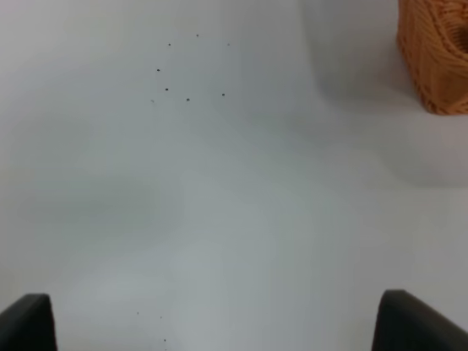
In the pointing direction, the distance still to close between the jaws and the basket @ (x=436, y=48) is 31.2 centimetres.
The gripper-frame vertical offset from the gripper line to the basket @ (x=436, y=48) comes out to 3.0 centimetres up.
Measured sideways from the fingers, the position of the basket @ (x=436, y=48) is 17.9 centimetres to the right.
